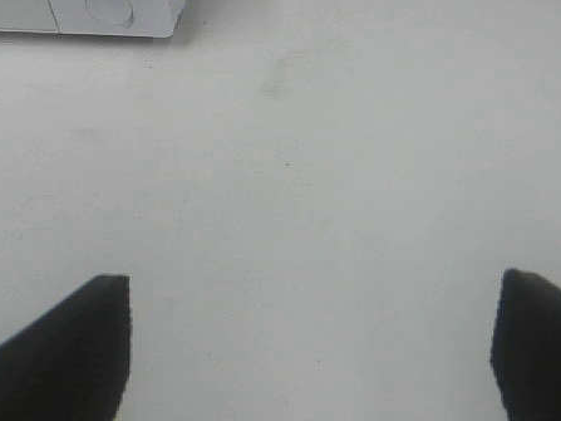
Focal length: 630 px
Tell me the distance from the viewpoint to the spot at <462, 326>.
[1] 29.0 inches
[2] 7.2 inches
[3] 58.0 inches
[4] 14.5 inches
[4] 14.5 inches
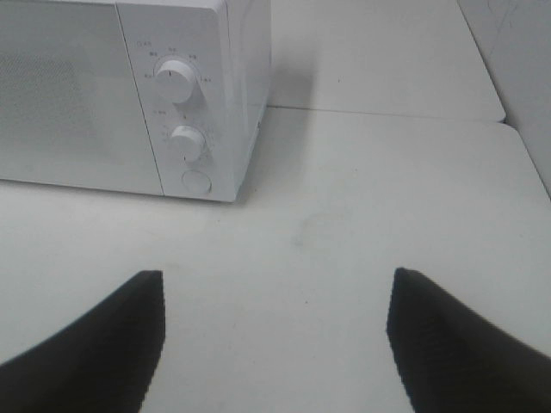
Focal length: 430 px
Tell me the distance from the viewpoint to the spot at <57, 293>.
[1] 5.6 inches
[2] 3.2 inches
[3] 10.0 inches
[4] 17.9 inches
[4] 17.9 inches
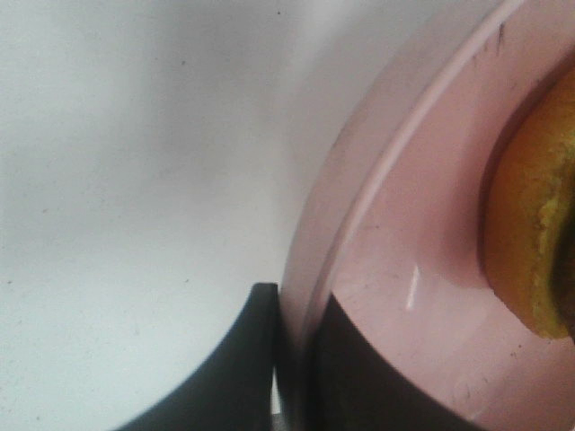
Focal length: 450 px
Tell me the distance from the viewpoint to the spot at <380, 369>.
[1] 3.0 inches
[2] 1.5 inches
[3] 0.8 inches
[1] 3.0 inches
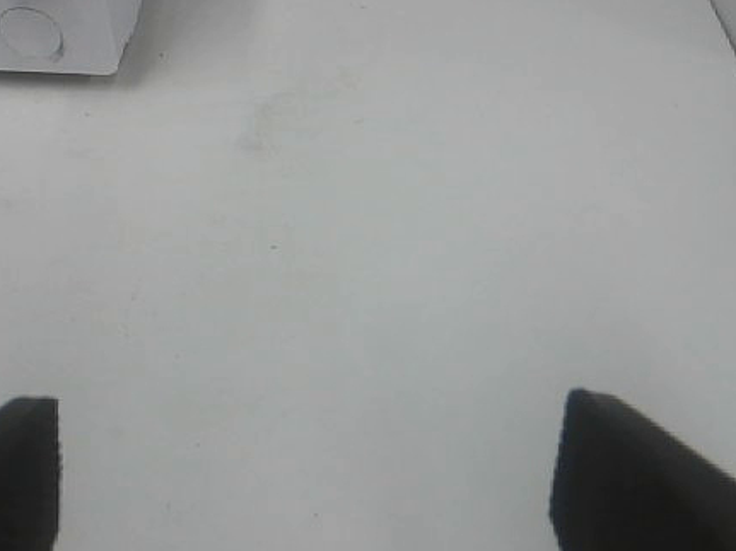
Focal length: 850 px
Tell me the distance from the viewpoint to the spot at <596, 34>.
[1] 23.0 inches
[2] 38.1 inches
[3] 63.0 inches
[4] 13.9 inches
[1] 23.0 inches
